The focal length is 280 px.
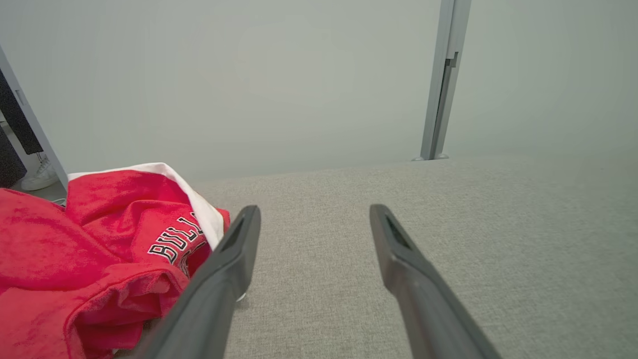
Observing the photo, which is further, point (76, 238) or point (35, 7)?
point (35, 7)

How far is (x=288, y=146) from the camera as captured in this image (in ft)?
2.396

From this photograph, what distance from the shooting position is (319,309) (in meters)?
0.216

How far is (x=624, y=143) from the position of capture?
78.7 cm

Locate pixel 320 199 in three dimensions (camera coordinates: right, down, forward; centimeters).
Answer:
(0.1, 2.7, 36.5)

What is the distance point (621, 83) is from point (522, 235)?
0.808m

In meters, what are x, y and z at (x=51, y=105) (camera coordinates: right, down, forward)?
(-0.633, -0.176, 0.635)

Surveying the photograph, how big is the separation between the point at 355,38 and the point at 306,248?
0.526 meters

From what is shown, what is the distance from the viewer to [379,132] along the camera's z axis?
2.396 feet

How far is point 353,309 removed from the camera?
214 mm

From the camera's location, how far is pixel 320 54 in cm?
63.6

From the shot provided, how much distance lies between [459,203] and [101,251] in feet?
1.169

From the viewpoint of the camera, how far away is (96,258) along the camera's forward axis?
0.626 feet

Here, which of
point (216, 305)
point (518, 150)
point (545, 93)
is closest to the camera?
point (216, 305)

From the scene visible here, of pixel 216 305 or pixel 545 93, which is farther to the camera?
pixel 545 93

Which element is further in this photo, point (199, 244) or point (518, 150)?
point (518, 150)

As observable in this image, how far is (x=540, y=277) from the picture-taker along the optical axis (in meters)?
0.228

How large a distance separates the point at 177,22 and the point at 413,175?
57.4 centimetres

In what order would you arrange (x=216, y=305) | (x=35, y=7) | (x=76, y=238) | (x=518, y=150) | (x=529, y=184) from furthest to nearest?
(x=518, y=150)
(x=35, y=7)
(x=529, y=184)
(x=76, y=238)
(x=216, y=305)

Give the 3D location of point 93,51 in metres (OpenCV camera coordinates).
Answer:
(-0.490, -0.279, 0.592)

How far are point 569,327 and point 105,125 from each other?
35.13 inches

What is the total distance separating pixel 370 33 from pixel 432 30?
143 millimetres

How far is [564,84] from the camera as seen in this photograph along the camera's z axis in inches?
27.60
